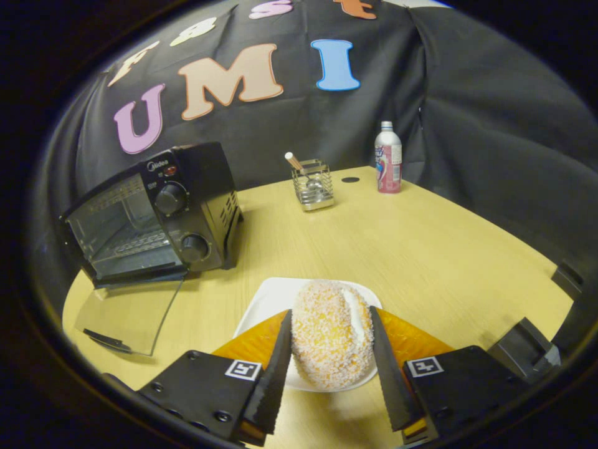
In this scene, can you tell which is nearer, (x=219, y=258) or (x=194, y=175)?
(x=194, y=175)

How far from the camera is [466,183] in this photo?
53.8 cm

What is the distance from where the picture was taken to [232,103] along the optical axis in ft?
1.801

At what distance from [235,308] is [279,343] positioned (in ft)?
0.505

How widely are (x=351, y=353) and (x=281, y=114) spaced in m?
0.725

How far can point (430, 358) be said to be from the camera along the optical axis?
0.053 metres

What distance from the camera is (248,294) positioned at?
0.242 meters

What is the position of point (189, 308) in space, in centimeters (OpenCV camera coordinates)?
(-15.6, 12.5, 22.7)

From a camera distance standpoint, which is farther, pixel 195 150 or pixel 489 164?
pixel 489 164

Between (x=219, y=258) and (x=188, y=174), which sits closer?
(x=188, y=174)

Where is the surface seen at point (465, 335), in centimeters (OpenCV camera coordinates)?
(15.5, 12.5, 11.9)

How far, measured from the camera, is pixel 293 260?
292mm

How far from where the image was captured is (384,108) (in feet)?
1.988

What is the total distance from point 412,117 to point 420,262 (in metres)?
0.754

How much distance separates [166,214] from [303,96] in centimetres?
61.9

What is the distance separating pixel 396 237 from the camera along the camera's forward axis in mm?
295

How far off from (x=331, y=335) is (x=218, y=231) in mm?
233

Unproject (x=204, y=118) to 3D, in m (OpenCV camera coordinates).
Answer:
(-0.348, -0.415, 0.561)

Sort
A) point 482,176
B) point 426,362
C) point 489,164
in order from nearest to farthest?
point 426,362 < point 489,164 < point 482,176

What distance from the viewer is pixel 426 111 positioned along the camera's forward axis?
1.919ft

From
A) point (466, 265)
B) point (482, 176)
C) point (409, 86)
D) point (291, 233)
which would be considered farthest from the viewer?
point (409, 86)

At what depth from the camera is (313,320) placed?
0.359 feet

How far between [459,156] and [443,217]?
17.62 inches
